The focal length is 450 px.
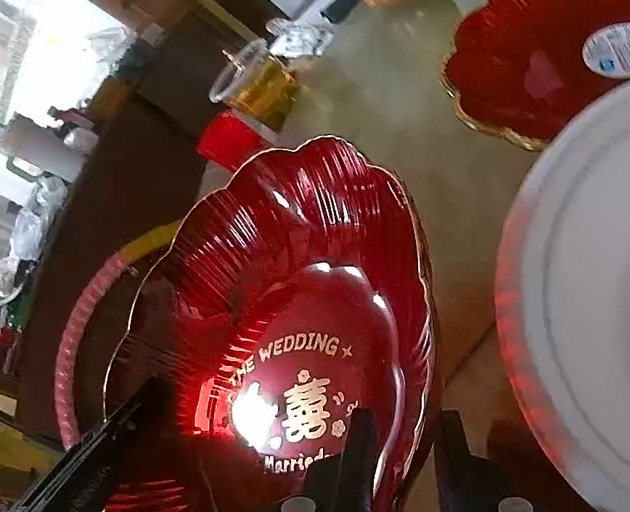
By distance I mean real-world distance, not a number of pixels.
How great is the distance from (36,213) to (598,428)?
1.211m

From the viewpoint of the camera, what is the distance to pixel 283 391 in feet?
0.616

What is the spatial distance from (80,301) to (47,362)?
0.164 m

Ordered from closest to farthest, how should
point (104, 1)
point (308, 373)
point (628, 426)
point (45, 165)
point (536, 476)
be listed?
point (628, 426), point (536, 476), point (308, 373), point (45, 165), point (104, 1)

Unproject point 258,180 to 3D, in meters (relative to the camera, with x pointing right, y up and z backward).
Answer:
(-0.026, 0.034, -0.200)

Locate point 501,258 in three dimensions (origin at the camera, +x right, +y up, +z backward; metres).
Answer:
(0.048, 0.000, -0.110)

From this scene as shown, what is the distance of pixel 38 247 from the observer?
3.154 ft

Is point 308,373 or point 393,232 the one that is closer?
point 393,232

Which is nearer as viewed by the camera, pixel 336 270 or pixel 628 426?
pixel 628 426

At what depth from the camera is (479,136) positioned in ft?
0.790

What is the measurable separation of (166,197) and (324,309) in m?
1.081

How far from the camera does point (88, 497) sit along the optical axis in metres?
0.137

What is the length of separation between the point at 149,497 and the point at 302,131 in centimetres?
31.9

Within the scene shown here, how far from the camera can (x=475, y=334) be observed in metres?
0.188

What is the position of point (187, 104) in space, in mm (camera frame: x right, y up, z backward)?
(-398, 462, -1273)

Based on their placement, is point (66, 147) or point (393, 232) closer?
point (393, 232)

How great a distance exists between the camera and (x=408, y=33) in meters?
0.352

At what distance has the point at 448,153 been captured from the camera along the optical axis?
252 mm

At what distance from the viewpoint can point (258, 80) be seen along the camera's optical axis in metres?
0.398

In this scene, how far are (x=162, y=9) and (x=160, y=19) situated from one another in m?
0.037

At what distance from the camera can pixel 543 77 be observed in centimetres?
18.4

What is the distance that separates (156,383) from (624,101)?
229 millimetres

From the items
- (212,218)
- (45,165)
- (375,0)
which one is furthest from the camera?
(45,165)
